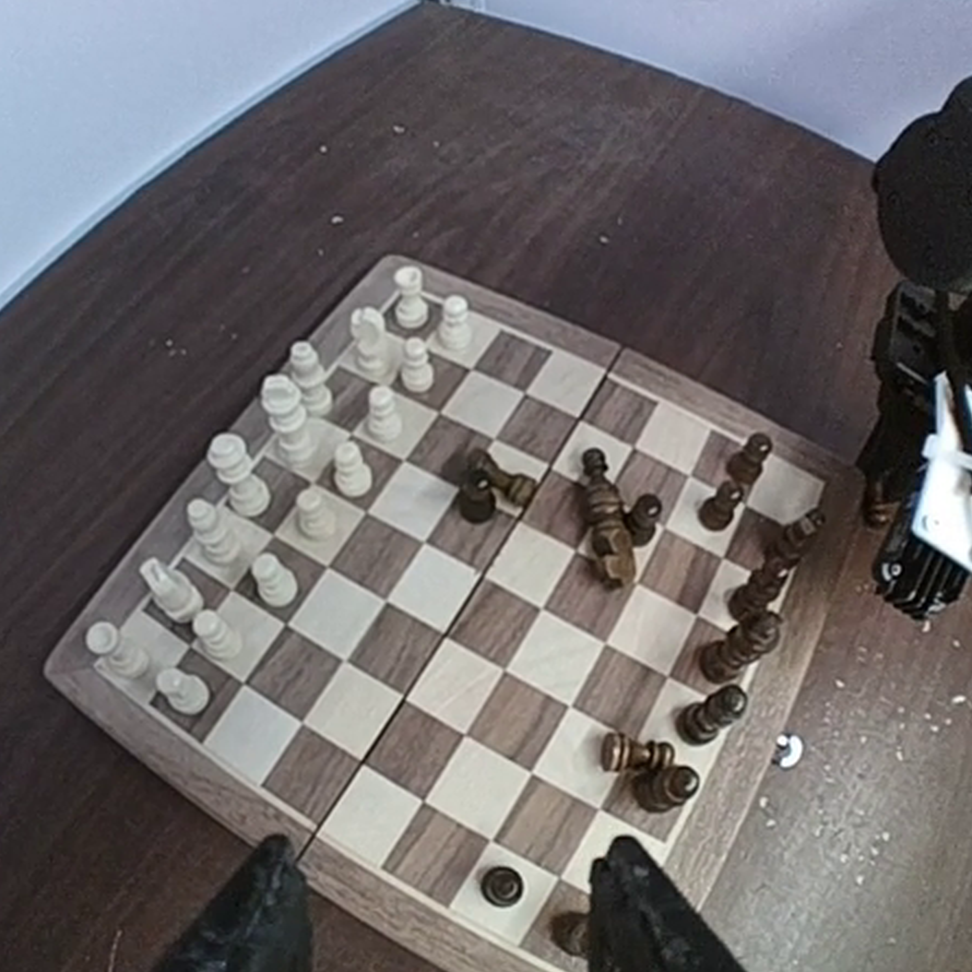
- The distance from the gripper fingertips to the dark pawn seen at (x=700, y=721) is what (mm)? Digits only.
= 191
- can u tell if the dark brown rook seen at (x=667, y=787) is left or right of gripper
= right
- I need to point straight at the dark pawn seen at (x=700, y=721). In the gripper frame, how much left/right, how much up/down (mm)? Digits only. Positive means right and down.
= (94, 97)
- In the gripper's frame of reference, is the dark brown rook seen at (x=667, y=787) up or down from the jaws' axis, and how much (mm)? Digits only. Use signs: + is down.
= 112
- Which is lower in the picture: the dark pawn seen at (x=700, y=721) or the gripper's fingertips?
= the gripper's fingertips
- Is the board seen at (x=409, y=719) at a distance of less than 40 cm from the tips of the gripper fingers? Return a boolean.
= true
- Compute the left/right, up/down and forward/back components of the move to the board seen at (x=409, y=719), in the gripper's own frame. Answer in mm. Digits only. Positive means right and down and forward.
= (-16, 109, 154)
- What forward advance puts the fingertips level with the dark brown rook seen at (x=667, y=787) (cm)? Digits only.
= 11.6
